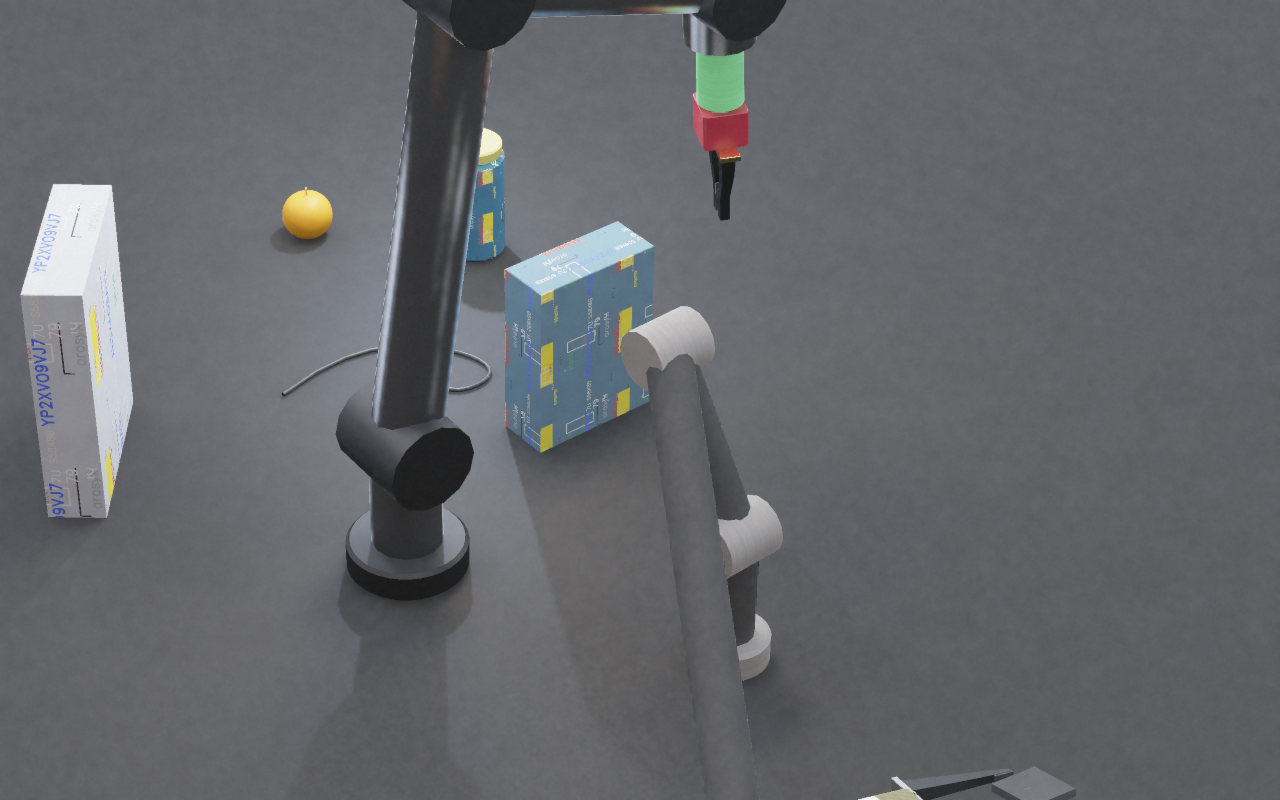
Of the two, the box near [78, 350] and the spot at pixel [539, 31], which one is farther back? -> the spot at pixel [539, 31]
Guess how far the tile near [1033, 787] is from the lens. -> 2.53 metres
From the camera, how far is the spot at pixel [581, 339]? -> 3.04 metres
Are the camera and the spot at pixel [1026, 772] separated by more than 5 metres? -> no
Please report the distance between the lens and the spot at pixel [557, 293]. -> 2.98 metres
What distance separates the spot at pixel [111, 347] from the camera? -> 2.99 metres
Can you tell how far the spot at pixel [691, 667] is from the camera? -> 2.51 metres
